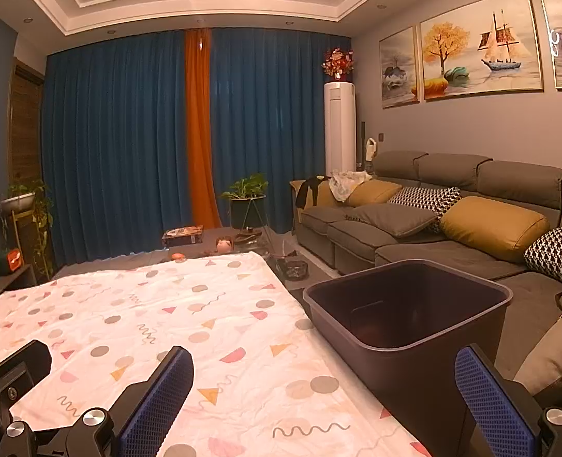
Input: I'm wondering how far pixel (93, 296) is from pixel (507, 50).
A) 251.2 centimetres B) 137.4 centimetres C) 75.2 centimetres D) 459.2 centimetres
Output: A) 251.2 centimetres
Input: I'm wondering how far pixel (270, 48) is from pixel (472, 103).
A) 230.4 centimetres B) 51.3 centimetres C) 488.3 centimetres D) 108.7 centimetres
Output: A) 230.4 centimetres
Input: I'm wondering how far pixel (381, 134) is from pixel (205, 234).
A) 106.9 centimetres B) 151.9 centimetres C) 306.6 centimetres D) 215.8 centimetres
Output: D) 215.8 centimetres
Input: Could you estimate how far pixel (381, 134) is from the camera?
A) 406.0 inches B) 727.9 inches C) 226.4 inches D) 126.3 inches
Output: D) 126.3 inches
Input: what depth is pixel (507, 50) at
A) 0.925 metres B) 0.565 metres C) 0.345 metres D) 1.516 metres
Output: D) 1.516 metres
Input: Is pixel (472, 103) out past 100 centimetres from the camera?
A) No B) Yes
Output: B) Yes
